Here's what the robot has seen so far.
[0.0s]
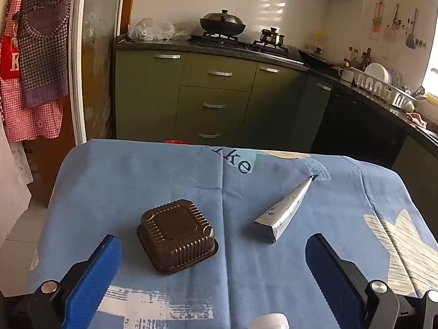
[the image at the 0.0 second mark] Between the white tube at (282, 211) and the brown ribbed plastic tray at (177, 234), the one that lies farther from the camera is the white tube.
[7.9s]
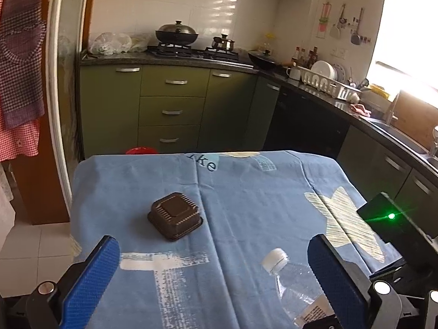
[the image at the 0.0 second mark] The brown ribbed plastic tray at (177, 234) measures 6.9 centimeters across.
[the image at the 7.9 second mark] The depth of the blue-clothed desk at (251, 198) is 44.0 centimeters.
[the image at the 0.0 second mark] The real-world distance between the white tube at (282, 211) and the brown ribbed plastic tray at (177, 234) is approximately 12.7 centimeters.
